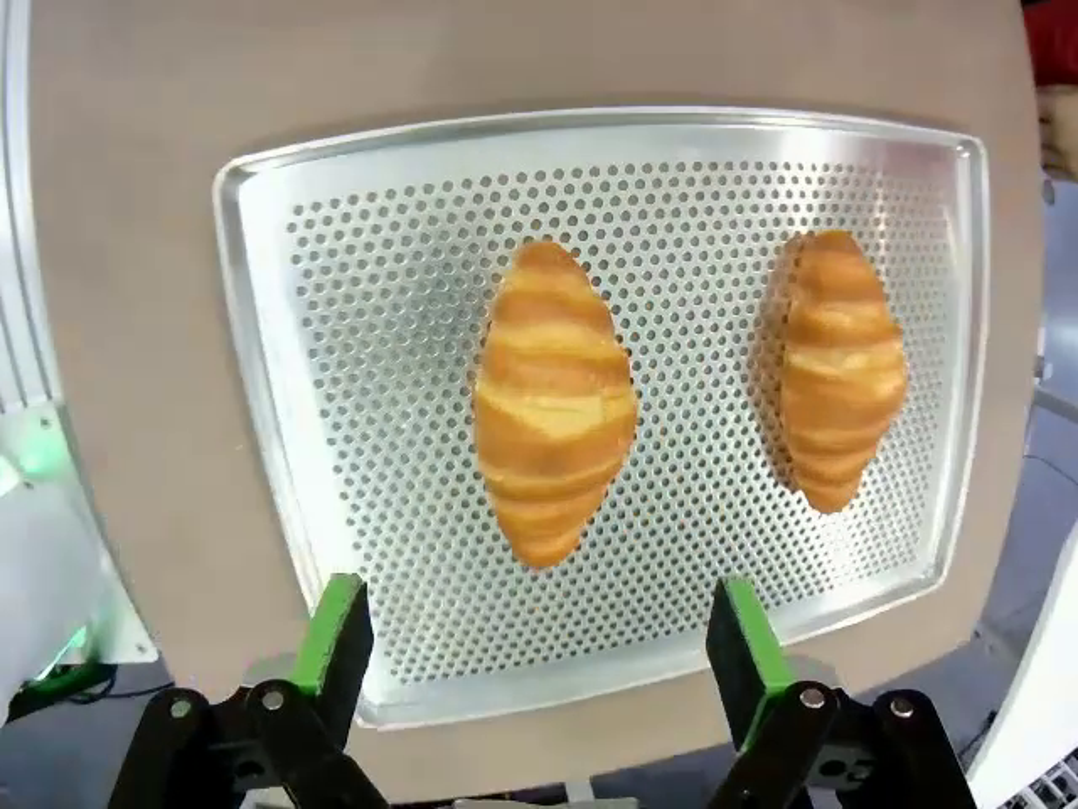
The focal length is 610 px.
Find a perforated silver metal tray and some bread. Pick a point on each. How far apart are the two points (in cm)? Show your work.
Perforated silver metal tray: at (368, 243), depth ≈ 24.9 cm
Bread: at (556, 400), depth ≈ 23.1 cm
Difference in the image plane ≈ 10.6 cm
Depth difference = 24.9 - 23.1 = 1.8 cm
Total distance = sqrt(difference in the image plane^2 + depth difference^2) = sqrt(10.6^2 + 1.8^2) = 10.8 cm
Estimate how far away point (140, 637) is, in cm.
42.4
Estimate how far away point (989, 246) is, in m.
0.297
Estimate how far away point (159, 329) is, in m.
0.243
